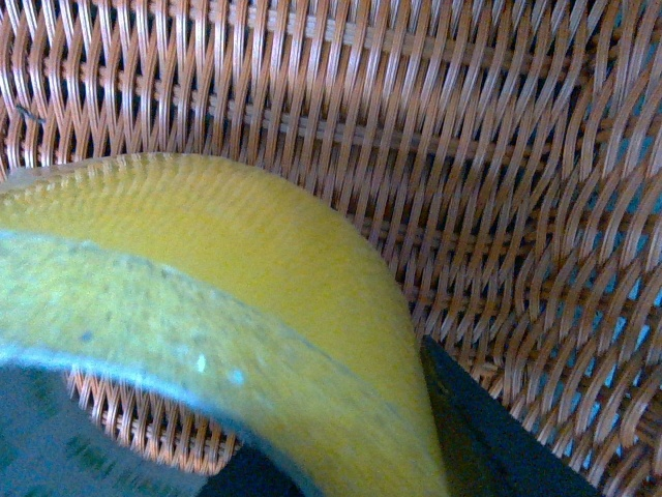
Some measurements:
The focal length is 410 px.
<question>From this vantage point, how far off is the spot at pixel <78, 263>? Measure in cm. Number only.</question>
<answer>6</answer>
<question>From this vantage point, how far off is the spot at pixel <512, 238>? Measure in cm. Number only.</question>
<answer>12</answer>
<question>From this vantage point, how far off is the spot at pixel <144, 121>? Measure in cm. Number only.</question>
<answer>12</answer>
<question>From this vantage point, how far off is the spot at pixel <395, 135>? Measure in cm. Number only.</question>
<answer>12</answer>
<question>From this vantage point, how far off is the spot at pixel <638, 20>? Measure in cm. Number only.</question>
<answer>10</answer>
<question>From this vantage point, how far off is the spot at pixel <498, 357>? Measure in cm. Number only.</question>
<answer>12</answer>
